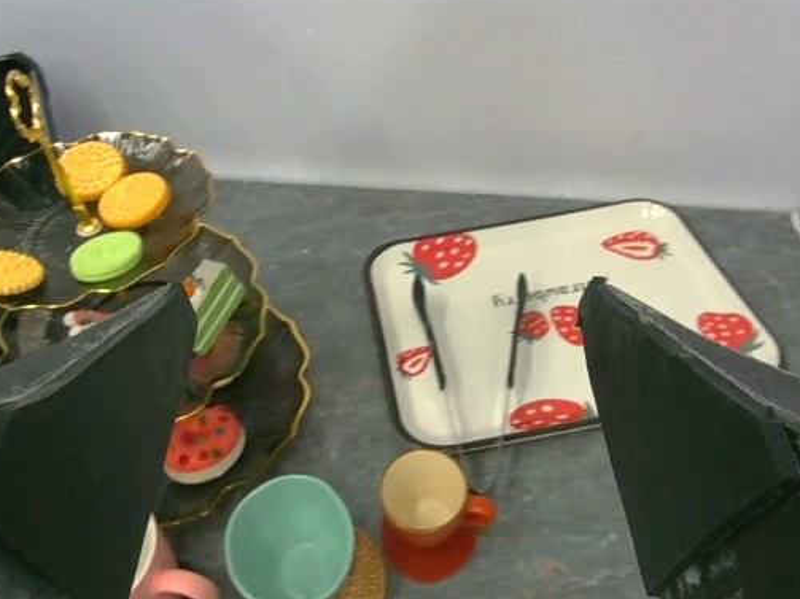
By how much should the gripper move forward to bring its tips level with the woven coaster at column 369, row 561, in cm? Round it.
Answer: Roughly 4cm.
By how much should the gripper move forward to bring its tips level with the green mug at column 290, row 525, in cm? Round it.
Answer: Roughly 6cm.
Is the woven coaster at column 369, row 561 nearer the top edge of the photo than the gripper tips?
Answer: No.
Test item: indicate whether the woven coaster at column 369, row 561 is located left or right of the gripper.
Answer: Easy: left.
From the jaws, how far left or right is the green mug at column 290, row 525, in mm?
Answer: About 73mm left.
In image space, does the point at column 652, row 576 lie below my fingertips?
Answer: Yes.
